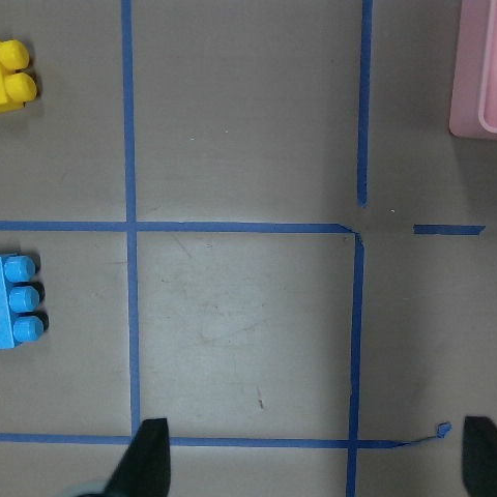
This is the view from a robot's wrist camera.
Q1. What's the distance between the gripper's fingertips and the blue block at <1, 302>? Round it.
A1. Approximately 17 inches

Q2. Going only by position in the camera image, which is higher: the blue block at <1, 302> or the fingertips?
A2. The blue block at <1, 302>

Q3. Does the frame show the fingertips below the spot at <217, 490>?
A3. No

